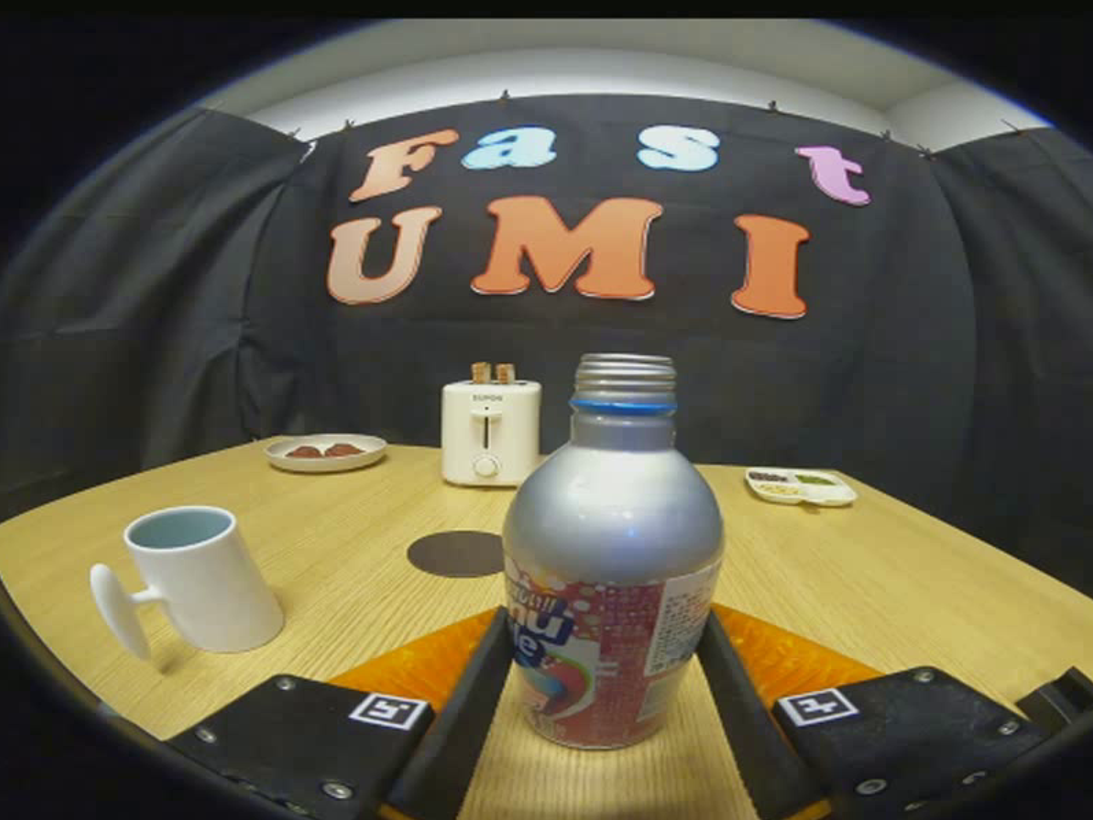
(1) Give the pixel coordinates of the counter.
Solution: (x=908, y=590)
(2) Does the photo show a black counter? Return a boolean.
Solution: False
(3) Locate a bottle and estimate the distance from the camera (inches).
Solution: (x=613, y=562), 4.2 inches
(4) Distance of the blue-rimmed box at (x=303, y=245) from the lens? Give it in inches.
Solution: I can't answer that: there isn't a blue-rimmed box in the photo.
